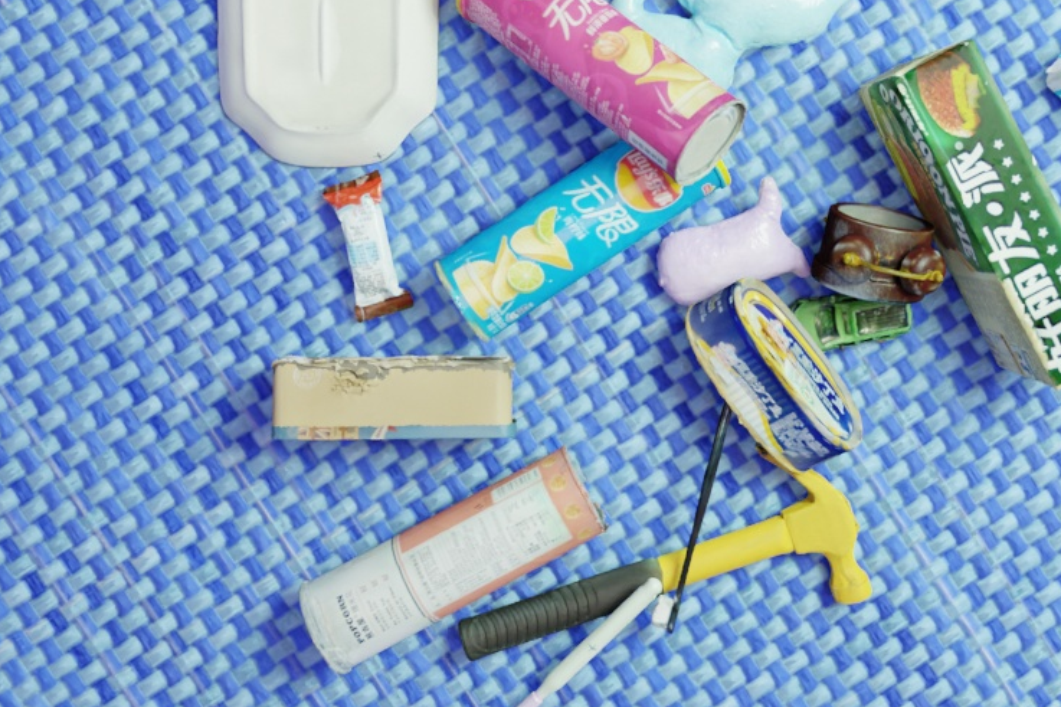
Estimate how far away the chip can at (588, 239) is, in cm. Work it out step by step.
Opposite edges: (468, 325), (723, 162)
Actual size across the view ≈ 21.6 cm
Size in the image = √((723 - 468)² + (325 - 162)²) = 303 px
Focal length ≈ 1320 px
Depth = focal length × actual size / size in the image = 1320 × 21.6 / 303 = 94.1 cm
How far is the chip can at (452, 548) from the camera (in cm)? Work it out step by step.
Opposite edges: (311, 638), (587, 491)
Actual size across the view ≈ 22.3 cm
Size in the image = √((587 - 311)² + (638 - 491)²) = 313 px
Depth = focal length × actual size / size in the image = 1320 × 22.3 / 313 = 94.0 cm
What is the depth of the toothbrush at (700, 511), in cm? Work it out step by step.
Opposite edges: (730, 407), (656, 627)
Actual size across the view ≈ 16.5 cm
Size in the image = √((730 - 656)² + (627 - 407)²) = 232 px
Depth = focal length × actual size / size in the image = 1320 × 16.5 / 232 = 93.9 cm
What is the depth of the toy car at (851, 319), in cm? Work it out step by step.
Opposite edges: (802, 325), (911, 312)
Actual size across the view ≈ 8.1 cm
Size in the image = √((911 - 802)² + (325 - 312)²) = 110 px
Depth = focal length × actual size / size in the image = 1320 × 8.1 / 110 = 97.2 cm
